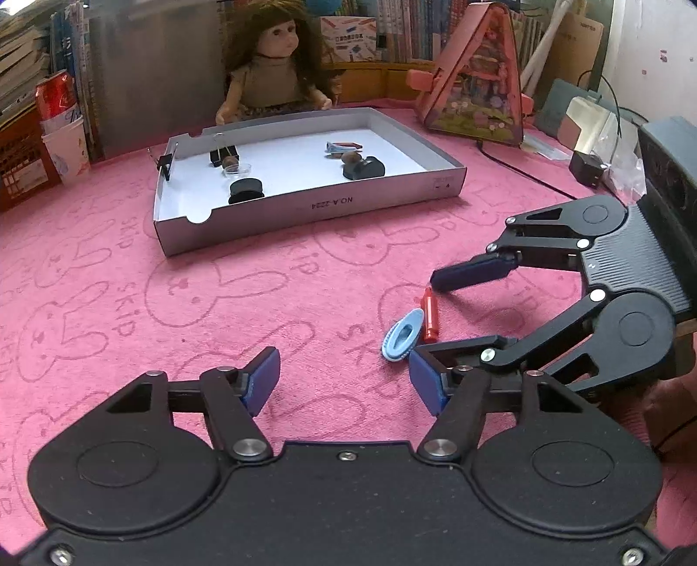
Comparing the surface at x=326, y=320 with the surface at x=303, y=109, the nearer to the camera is the surface at x=326, y=320.
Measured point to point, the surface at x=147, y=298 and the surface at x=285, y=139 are 12.0 in apart.
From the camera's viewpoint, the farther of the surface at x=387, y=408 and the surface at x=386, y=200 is the surface at x=386, y=200.
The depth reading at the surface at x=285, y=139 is 16.8 in.
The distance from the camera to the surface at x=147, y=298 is 8.3 in.
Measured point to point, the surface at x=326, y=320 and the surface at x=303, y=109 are 15.6 in apart.
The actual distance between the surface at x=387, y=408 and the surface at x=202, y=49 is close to 22.5 in.
